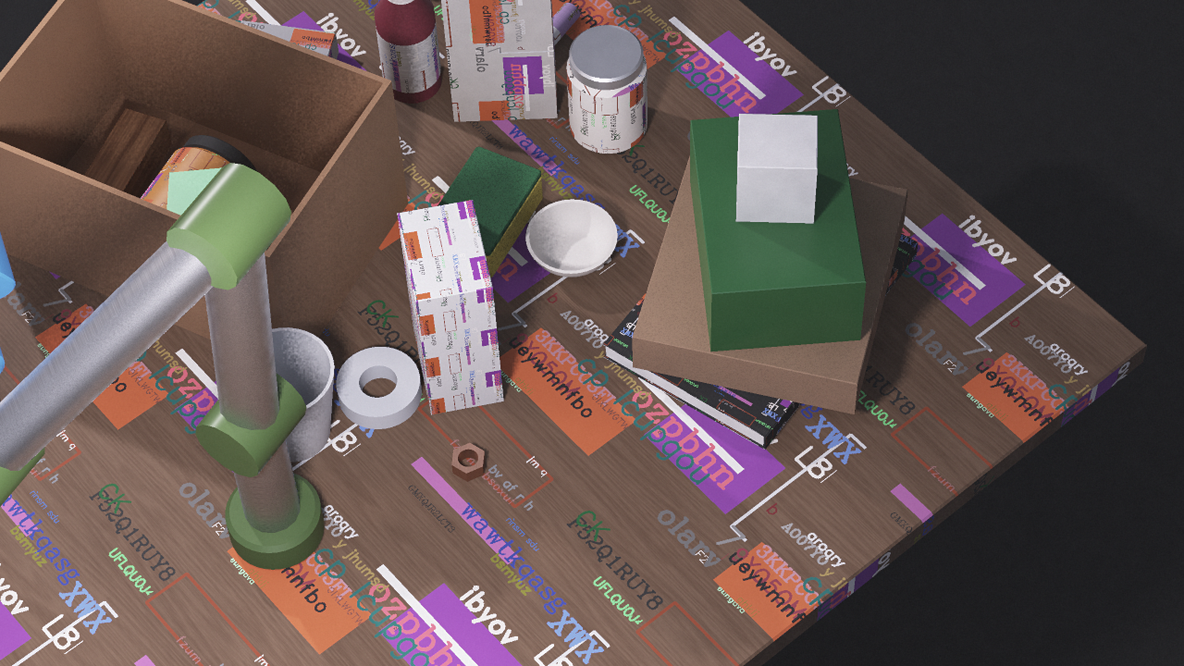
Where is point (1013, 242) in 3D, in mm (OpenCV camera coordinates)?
(365, -78, 2377)

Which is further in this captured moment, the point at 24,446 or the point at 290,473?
the point at 290,473

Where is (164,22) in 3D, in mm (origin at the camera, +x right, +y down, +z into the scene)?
(-368, -267, 2364)

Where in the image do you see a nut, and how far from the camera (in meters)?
(464,454), 2.263 meters

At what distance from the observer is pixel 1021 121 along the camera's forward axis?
3227mm

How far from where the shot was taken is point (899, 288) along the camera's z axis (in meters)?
2.35

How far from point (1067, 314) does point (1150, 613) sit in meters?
0.63

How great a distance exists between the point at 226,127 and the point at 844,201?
0.58 meters

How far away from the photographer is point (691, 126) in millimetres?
2268

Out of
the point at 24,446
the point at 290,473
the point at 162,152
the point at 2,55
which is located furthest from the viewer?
the point at 2,55

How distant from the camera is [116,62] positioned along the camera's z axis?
2.45 m

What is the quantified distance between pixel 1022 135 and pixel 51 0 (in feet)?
3.91

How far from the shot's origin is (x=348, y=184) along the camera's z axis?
227.4cm

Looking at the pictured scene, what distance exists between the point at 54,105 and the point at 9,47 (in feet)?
3.23

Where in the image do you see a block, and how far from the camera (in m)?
(131, 153), 2.409 m

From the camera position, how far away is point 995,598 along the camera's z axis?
2874 millimetres

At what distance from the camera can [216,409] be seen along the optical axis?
81.66 inches

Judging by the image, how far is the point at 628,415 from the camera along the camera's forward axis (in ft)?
7.51

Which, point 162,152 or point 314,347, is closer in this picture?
point 314,347
